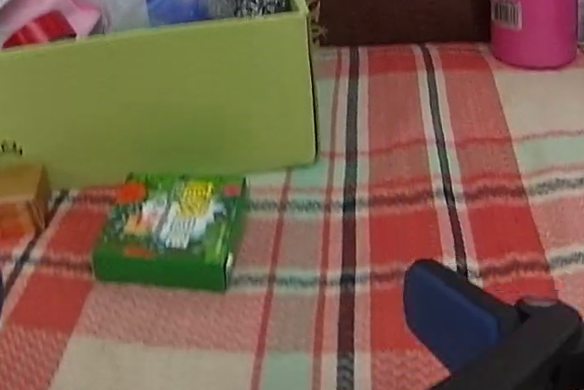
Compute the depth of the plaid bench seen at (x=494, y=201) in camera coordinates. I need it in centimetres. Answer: Around 27.8 centimetres.
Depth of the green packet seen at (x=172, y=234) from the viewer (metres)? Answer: 0.274 metres or so.
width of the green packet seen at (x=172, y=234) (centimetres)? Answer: I'd estimate 6.2 centimetres.
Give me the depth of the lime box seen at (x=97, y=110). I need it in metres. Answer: Approximately 0.313 metres.
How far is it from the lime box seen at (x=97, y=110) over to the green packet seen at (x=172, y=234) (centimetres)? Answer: Straight line: 7.8 centimetres.
